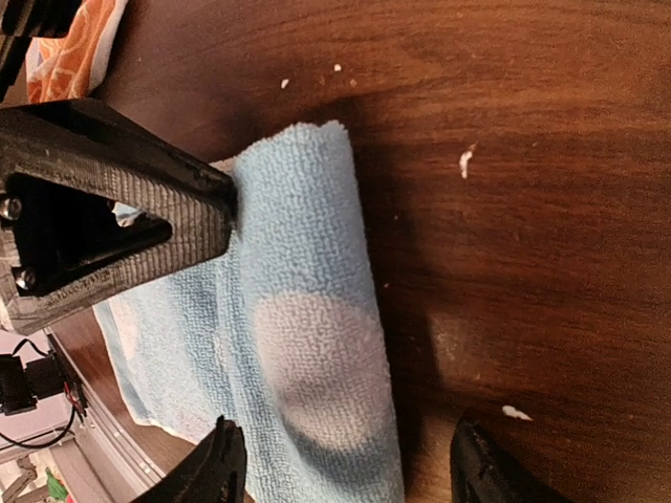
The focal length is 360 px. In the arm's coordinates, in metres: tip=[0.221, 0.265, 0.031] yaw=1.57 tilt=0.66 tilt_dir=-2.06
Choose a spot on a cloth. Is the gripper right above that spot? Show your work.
Cloth: at (66, 67)
Spot straight below the gripper: (346, 439)
Offset right in the image: about -0.288 m
Offset up in the image: about 0.207 m
Image right, in the arm's axes = (cos(yaw), sin(yaw)) = (cos(1.57), sin(1.57)) = (0.001, 1.000)
Image up, in the arm's axes = (-sin(yaw), cos(yaw)) = (-1.000, 0.001)
Move = offset right * image right + offset up * image up = -0.288 * (0.001, 1.000) + 0.207 * (-1.000, 0.001) = (-0.207, -0.288) m
New position = tip + move = (0.221, 0.265) + (-0.207, -0.288) = (0.014, -0.023) m
Distance to move = sqrt((-0.207)^2 + (-0.288)^2) = 0.355 m
Lined up (within 0.02 m)? 0.355 >= 0.02, so no
